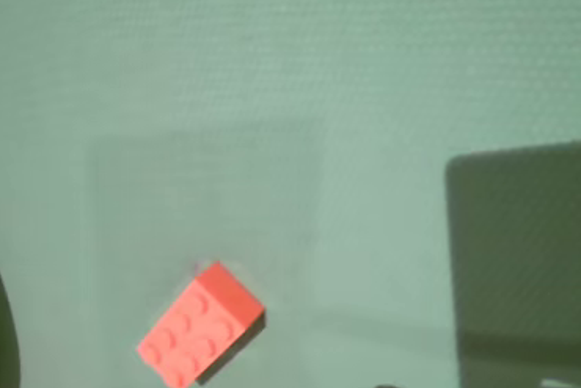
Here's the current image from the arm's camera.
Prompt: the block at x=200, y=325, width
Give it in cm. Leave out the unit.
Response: 1.7

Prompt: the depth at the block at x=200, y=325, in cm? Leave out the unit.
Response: 13.7

